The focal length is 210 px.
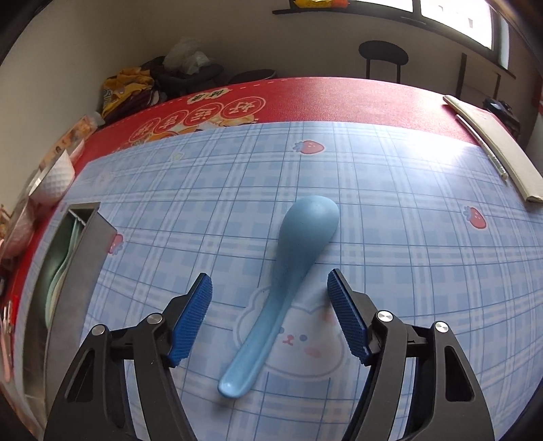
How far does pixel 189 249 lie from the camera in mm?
153

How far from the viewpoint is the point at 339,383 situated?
0.280 ft

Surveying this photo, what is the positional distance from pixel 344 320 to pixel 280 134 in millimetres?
199

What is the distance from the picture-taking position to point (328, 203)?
13.9 cm

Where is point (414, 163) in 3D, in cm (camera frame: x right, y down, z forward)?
(14.5, -6.1, 16.4)

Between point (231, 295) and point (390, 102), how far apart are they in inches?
13.19

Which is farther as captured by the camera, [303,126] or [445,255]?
[303,126]

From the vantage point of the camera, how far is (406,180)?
0.505ft

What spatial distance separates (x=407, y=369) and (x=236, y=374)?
0.098 m

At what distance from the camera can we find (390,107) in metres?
0.231

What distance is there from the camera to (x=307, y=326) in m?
0.108

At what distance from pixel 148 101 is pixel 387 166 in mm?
830

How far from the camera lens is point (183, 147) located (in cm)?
24.6

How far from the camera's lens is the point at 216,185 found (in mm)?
189

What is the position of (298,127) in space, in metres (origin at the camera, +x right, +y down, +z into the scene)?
(0.036, -0.113, 0.222)

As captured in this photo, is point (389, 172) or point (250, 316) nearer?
point (250, 316)

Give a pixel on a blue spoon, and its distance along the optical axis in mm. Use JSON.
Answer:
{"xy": [291, 265], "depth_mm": 120}

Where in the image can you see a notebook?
(499, 146)

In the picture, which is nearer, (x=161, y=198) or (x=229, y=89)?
(x=161, y=198)

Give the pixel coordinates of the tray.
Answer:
[81,257]
